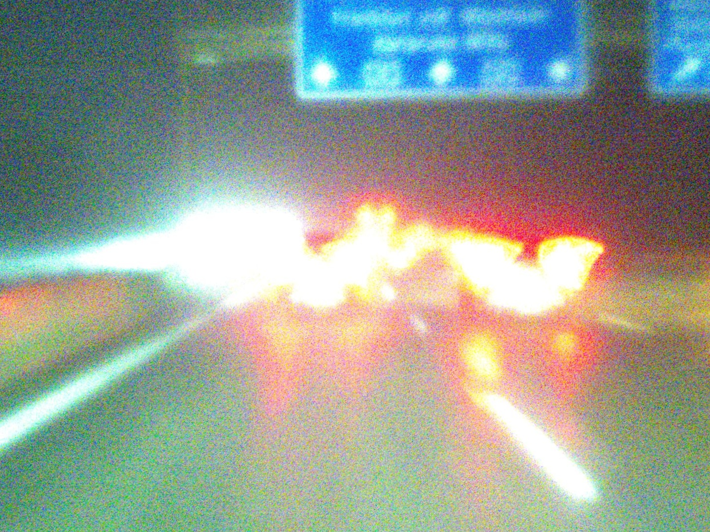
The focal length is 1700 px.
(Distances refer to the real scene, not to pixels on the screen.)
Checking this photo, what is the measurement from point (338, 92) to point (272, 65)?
7.46ft

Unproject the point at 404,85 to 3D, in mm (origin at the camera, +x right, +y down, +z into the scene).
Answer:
(1559, -5685, 53801)

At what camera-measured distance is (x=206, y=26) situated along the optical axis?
54161mm

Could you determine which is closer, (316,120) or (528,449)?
(528,449)

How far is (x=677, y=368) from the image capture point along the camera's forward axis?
178 ft

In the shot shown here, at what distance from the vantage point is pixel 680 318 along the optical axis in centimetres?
5453

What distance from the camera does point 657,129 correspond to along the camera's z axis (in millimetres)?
54123

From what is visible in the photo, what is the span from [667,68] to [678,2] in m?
2.12

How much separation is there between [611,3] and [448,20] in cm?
518

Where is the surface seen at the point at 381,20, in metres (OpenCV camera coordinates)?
(0.84, -7.72, 53.75)

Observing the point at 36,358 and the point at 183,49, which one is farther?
the point at 183,49

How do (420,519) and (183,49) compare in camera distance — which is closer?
(420,519)

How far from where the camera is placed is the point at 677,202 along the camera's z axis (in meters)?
54.3

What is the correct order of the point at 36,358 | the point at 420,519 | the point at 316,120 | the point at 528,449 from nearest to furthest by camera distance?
the point at 420,519 < the point at 528,449 < the point at 36,358 < the point at 316,120

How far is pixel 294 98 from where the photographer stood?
176 ft

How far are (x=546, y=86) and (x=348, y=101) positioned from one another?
630cm

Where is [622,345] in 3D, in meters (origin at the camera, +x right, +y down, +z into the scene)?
(8.59, 2.55, 54.66)

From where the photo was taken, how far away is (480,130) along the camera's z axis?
177 ft

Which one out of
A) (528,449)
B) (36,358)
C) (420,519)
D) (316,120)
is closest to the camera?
(420,519)

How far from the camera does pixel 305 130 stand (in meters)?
54.0

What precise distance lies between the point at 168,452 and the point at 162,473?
3.10 ft

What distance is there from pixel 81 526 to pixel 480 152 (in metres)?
45.6

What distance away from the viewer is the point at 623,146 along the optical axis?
53.7m
